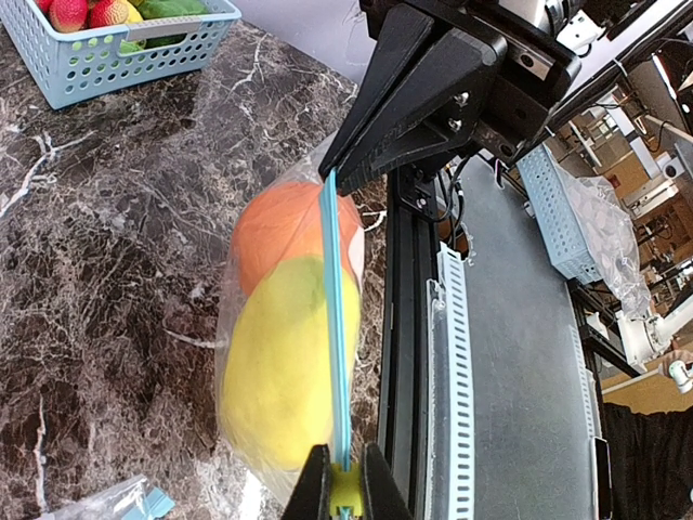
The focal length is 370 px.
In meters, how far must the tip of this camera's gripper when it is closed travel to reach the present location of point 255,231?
0.113

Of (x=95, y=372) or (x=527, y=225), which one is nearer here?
(x=95, y=372)

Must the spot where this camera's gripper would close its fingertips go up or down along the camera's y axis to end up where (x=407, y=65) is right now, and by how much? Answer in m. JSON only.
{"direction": "up", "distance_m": 0.128}

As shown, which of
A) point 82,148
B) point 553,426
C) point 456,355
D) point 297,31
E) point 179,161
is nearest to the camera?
point 82,148

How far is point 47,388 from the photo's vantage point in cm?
16.5

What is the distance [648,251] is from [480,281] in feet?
17.009

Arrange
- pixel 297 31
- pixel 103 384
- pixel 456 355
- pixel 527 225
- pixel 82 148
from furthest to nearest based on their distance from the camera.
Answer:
pixel 527 225
pixel 297 31
pixel 456 355
pixel 82 148
pixel 103 384

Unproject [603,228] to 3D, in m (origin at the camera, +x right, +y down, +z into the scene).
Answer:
(0.439, -0.055, 0.502)

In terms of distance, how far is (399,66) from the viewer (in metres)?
0.126

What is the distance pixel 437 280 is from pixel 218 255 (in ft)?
0.838

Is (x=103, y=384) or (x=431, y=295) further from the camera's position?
(x=431, y=295)

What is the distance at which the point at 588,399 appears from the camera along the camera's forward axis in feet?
1.739

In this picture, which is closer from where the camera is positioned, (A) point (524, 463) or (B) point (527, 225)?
(A) point (524, 463)

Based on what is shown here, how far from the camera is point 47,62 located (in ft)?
0.673

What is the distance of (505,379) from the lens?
40.8 cm

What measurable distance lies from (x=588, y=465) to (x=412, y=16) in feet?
2.137

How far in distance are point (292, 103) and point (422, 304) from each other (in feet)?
0.947

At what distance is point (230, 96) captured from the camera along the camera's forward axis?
376 mm

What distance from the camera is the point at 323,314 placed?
123 millimetres

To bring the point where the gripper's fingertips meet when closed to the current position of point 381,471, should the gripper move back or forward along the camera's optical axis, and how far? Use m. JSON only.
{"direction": "back", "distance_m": 0.018}

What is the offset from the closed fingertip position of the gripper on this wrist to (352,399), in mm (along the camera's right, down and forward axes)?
(10, 56, 192)

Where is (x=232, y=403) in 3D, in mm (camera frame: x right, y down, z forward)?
(-44, 59, 144)

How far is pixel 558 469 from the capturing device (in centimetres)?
39.1

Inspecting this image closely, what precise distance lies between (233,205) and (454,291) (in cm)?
27.2

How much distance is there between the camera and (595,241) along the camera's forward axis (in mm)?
507

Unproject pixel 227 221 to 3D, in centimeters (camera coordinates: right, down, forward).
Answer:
(-9.1, -3.3, 30.0)

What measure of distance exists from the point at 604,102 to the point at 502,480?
2.213 ft
